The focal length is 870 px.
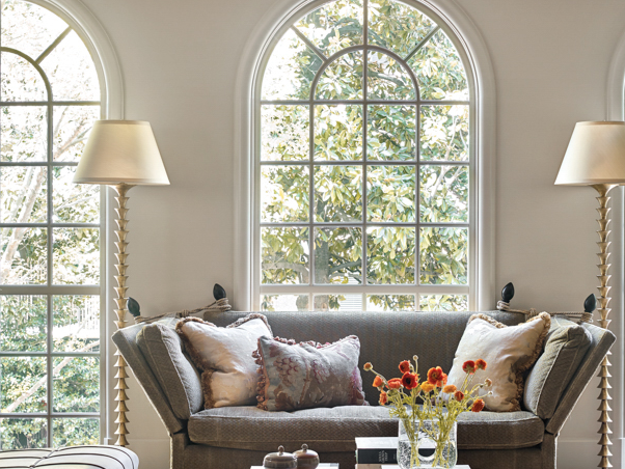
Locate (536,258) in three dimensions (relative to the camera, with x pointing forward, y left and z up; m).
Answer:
(4.73, -1.24, -0.13)

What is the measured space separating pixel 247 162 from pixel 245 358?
3.89 ft

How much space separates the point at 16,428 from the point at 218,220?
5.42 ft

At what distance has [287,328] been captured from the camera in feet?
15.0

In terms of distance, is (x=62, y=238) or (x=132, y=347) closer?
(x=132, y=347)

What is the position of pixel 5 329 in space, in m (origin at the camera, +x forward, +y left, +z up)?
(4.99, 1.73, -0.54)

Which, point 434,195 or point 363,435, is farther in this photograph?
point 434,195

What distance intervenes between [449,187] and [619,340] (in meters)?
1.27

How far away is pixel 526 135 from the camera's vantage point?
15.6 ft

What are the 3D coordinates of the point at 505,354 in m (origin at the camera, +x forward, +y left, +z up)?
(4.06, -0.91, -0.57)

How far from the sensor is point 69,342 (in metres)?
4.96

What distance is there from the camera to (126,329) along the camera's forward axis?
4023 millimetres

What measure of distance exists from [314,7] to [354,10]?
228 millimetres

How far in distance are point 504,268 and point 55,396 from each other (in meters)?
2.61

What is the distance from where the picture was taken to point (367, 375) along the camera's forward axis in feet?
14.4

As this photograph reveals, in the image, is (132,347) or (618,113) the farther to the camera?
(618,113)

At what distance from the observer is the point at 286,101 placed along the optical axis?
16.2 ft

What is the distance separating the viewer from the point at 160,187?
488cm

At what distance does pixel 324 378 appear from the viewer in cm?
408

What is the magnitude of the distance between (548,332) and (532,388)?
0.32 metres

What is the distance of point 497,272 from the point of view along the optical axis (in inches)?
187
